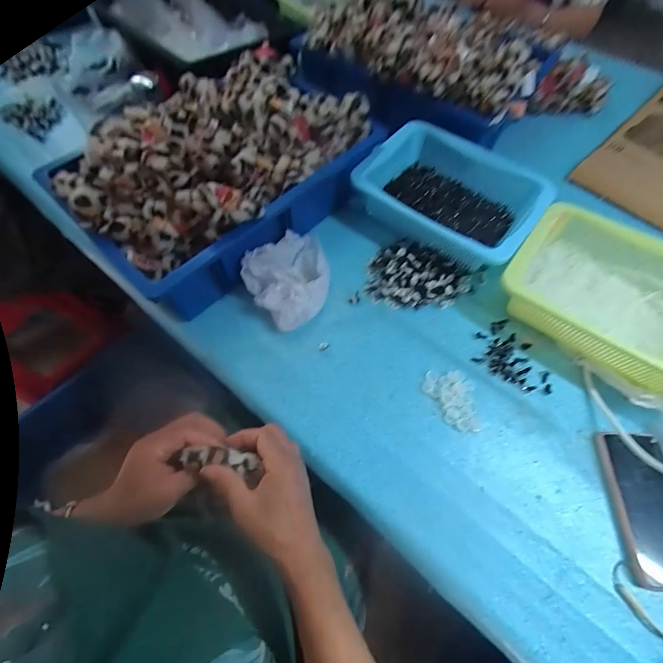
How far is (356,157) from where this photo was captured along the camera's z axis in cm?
55.3

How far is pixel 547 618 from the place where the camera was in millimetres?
366

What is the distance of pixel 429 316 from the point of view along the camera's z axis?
53.0 centimetres

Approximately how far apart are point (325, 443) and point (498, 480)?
22.0 centimetres

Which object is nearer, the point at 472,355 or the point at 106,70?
the point at 472,355

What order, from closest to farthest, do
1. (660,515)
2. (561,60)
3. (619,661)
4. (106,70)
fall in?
(619,661) → (660,515) → (106,70) → (561,60)

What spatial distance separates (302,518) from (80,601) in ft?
0.524

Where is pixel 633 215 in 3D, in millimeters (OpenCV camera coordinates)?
(566, -217, 640)

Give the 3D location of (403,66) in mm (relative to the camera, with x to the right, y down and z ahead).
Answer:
(129, -477, 615)

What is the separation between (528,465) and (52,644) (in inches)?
18.49

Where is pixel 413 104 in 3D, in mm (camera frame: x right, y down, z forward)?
(146, -406, 610)

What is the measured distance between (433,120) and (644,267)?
0.419 m

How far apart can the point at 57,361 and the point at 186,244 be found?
89.0cm

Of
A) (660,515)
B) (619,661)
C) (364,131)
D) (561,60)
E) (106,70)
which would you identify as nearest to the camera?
(619,661)

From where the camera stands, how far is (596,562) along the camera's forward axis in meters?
0.387

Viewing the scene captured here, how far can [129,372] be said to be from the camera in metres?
1.139

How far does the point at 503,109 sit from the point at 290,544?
72.1 centimetres

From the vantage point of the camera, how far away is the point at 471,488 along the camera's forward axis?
1.378ft

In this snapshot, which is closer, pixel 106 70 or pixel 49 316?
pixel 106 70

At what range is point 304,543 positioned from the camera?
29.6 cm

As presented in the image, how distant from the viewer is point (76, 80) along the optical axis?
2.188ft

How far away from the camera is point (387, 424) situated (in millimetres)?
453
